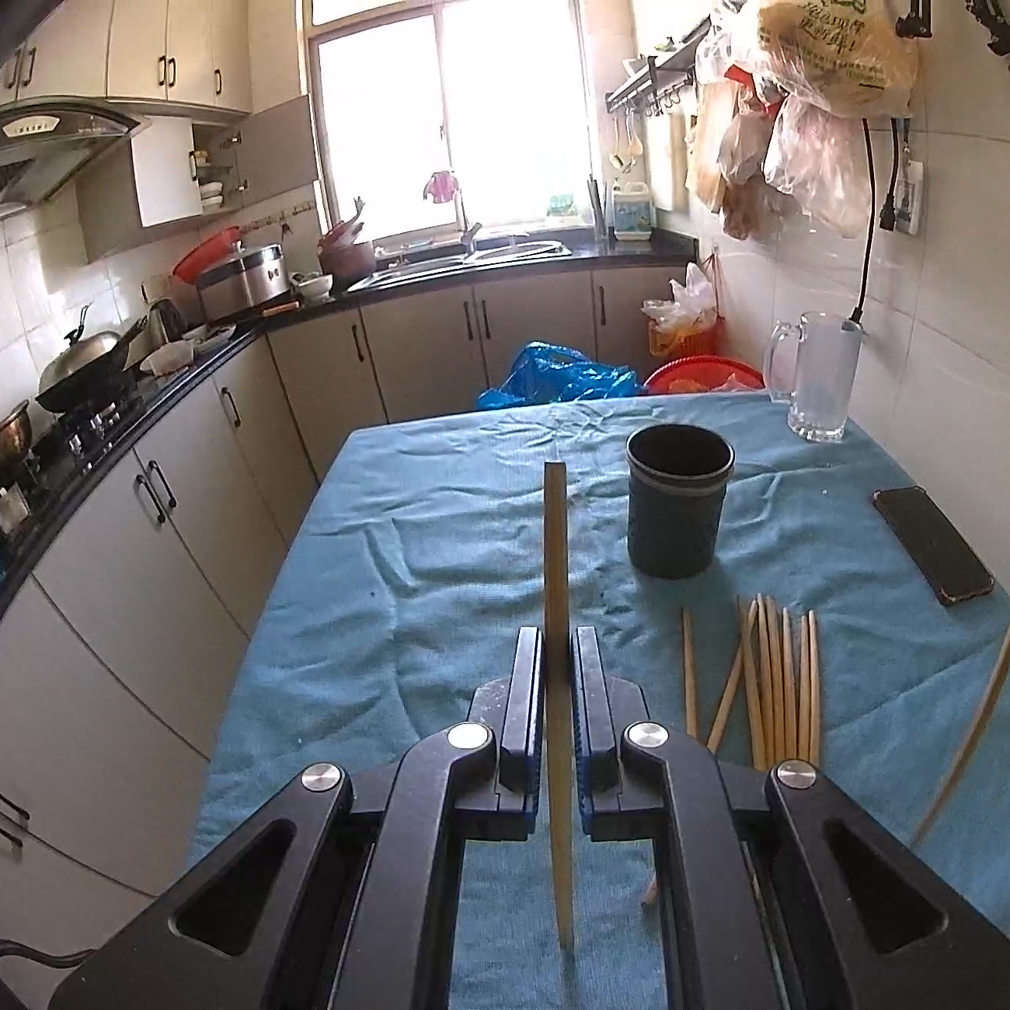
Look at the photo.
Q1. After exchanging the two side halves of this picture, would the left half contain the dark empty cup?
A: yes B: no
A1. A

Q2. Sorting detections by x ascending, would the dark empty cup come after or before an object sitting exactly at the image centre?
A: after B: before
A2. A

